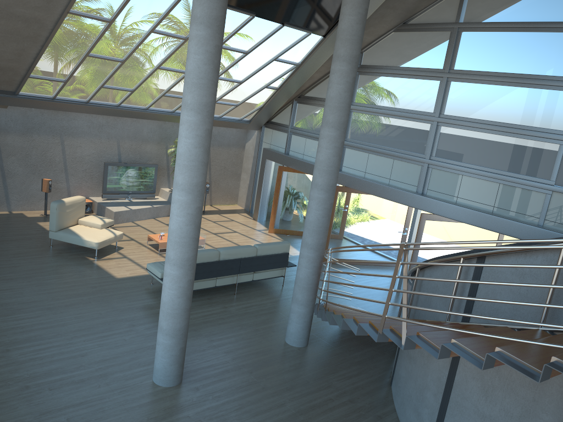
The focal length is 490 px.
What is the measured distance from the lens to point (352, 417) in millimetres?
6172

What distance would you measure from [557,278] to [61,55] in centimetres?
928

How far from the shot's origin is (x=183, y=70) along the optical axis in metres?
11.0

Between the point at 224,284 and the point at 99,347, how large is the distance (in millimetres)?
2835

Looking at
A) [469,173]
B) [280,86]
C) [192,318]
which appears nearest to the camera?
[192,318]

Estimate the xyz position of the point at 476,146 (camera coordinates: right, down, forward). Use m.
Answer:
(3.82, -1.25, 9.53)

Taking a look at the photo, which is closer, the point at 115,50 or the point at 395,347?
the point at 395,347

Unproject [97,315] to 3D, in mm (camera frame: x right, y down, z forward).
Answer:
(-2922, 1664, 7747)

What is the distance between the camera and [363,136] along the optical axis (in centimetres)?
1169

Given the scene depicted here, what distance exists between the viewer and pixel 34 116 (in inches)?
478

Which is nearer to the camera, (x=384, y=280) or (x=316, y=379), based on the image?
(x=316, y=379)

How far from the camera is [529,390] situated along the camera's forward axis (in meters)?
4.22

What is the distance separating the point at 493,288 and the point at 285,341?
4006mm

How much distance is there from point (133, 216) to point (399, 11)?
8.28m

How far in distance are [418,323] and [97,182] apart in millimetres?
11847

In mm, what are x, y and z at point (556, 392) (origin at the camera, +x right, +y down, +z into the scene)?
(2261, 1489, 4007)

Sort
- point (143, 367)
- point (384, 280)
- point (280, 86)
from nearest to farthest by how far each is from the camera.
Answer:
point (143, 367) → point (384, 280) → point (280, 86)

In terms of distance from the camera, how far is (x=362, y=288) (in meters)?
10.8

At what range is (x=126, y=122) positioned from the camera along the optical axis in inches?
539

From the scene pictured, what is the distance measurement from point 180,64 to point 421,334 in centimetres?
871

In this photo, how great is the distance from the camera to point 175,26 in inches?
362

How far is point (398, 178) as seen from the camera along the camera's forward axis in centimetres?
1090

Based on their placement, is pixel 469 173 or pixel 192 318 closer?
pixel 192 318
